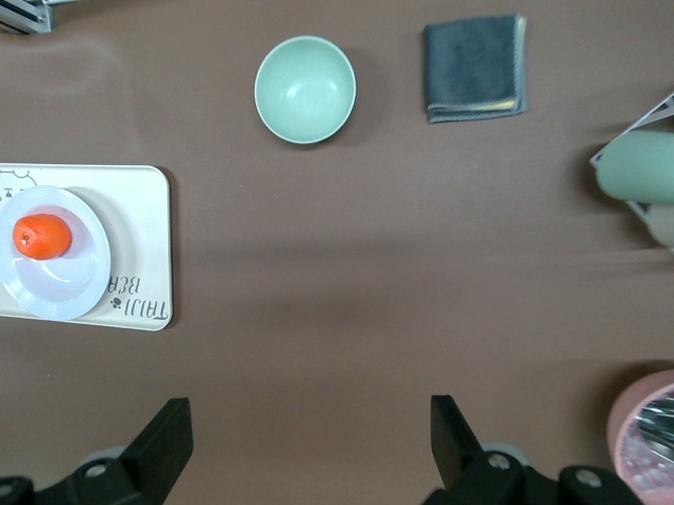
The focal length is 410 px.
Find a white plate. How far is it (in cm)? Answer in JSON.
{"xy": [59, 288], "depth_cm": 69.5}
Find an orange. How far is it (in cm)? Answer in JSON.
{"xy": [40, 236], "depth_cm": 62.3}
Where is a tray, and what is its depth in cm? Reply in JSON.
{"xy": [127, 195], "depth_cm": 64.7}
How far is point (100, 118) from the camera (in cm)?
64.3
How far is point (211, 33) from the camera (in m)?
0.591
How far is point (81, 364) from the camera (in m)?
0.708
